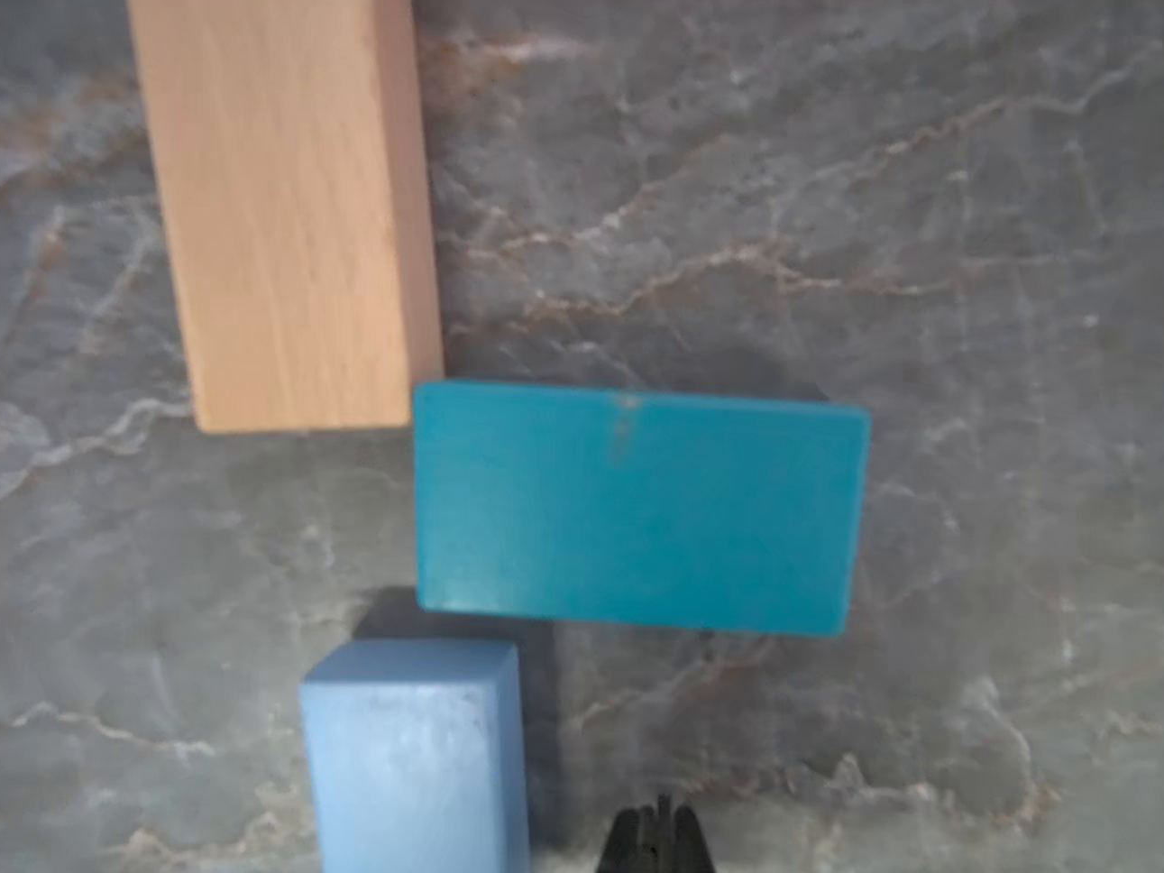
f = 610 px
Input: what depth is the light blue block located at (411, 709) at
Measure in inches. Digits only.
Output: 3.4
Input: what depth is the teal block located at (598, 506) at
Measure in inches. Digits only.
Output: 3.2
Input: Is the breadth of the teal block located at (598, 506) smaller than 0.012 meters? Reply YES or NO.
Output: NO
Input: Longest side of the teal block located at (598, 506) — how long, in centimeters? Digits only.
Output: 6.0
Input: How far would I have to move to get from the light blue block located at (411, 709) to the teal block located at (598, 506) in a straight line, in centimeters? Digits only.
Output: 3.9
